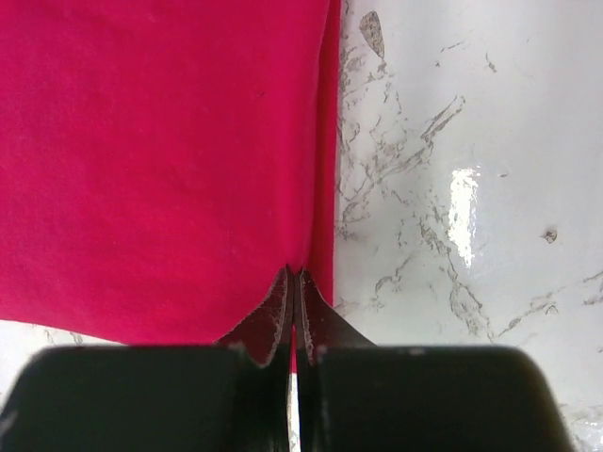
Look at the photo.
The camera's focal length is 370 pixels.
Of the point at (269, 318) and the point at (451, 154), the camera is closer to the point at (269, 318).
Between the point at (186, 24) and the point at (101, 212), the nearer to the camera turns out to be the point at (186, 24).
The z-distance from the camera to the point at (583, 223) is 0.127 m.
